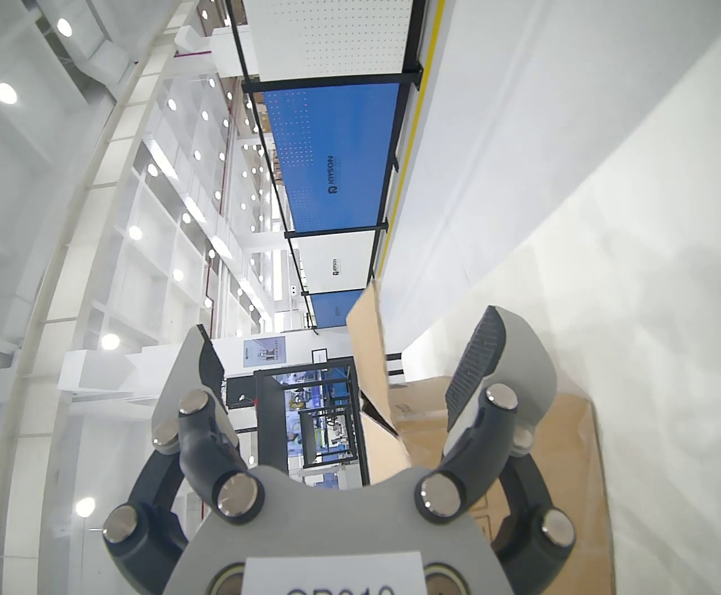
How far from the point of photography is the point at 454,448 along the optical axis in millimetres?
67

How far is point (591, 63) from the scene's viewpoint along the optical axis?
25.98 inches

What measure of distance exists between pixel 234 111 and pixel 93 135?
3.02 m

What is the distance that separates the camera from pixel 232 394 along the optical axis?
10.298 ft

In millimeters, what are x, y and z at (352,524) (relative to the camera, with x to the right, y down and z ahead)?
(0, 45, 54)

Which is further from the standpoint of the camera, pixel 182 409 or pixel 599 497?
pixel 599 497

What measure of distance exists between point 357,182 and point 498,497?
2.41 m

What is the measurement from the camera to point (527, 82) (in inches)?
35.62

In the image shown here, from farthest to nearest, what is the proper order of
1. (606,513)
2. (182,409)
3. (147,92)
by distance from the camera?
(147,92) > (606,513) > (182,409)

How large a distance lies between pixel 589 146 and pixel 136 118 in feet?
18.49

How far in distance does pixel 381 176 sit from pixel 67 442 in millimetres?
4210

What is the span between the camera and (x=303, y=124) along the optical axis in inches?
73.66

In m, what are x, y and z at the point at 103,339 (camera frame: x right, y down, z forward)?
(-3.192, 0.539, 3.376)

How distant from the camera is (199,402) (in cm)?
7.8

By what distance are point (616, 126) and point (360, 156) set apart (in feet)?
5.74

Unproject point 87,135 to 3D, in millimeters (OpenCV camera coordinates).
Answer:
(-4057, -2488, 3815)

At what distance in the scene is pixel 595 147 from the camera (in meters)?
0.70

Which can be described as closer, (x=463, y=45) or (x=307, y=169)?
(x=463, y=45)

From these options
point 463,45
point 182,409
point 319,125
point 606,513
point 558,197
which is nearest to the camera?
point 182,409

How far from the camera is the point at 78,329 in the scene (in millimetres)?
2942

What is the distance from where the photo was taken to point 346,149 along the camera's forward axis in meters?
2.07

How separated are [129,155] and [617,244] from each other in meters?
5.39

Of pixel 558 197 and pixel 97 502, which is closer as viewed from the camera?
pixel 558 197
